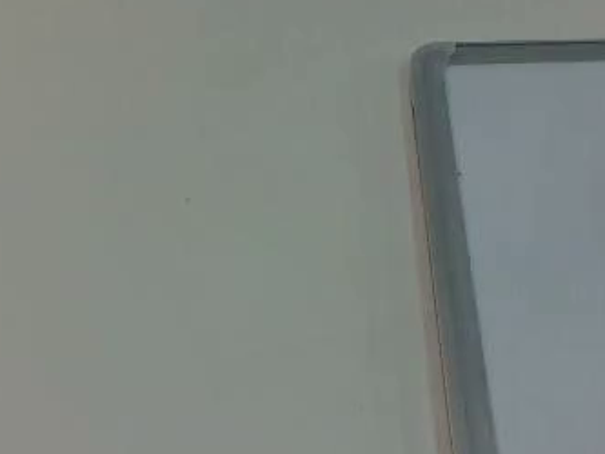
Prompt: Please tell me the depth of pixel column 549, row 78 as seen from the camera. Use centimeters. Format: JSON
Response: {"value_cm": 58.9}

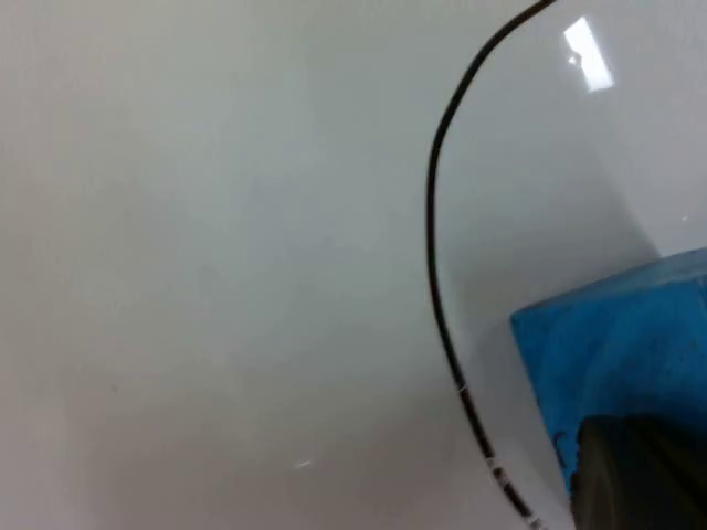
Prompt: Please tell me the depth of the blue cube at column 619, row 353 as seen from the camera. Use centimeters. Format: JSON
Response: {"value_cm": 12.1}

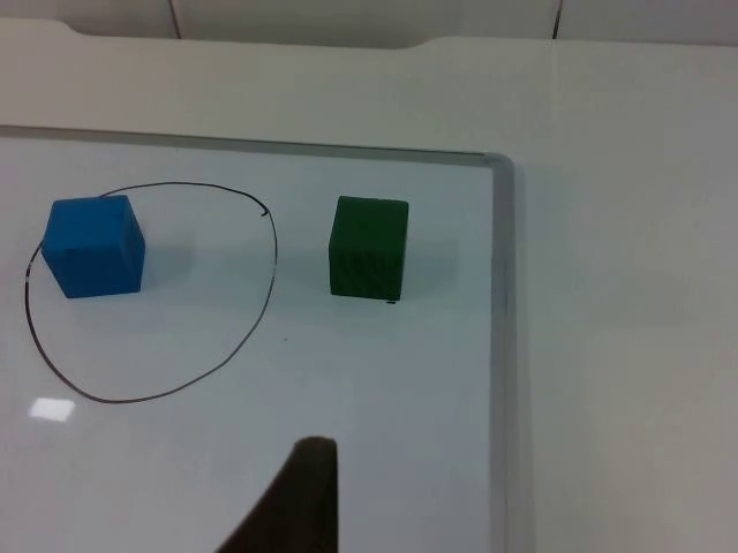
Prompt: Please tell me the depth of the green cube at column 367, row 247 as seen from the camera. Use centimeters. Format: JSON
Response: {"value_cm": 45.0}

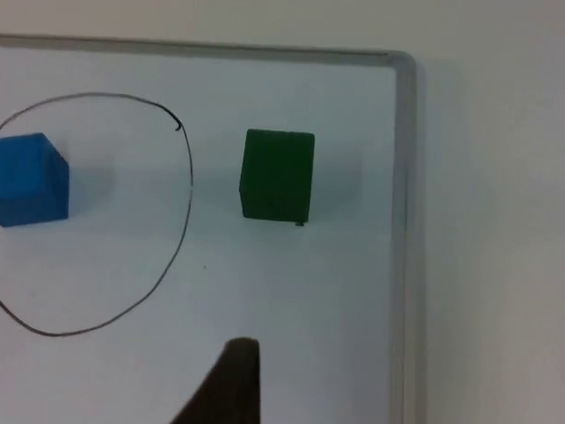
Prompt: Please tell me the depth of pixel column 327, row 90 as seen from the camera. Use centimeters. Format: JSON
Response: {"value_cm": 47.1}

